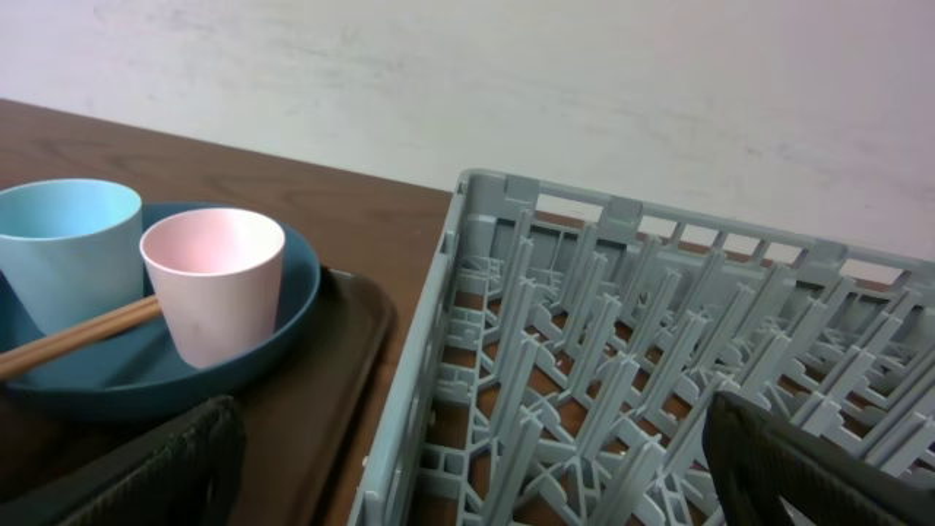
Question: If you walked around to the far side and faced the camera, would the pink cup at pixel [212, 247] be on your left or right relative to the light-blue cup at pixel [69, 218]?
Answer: Left.

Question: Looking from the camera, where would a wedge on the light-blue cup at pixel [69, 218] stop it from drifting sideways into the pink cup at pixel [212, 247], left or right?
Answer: Right.

